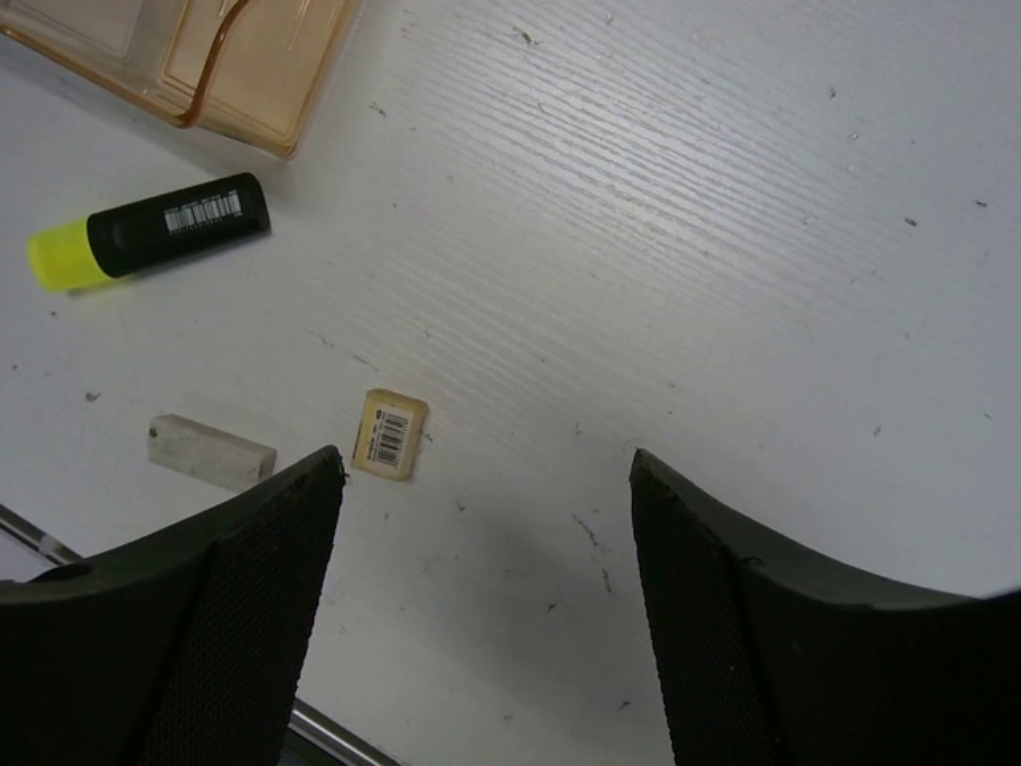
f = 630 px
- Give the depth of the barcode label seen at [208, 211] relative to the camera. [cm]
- Estimated at 24.7 cm.
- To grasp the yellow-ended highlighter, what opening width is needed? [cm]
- Just about 2.6 cm.
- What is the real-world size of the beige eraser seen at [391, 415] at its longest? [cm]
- Somewhere around 3.3 cm.
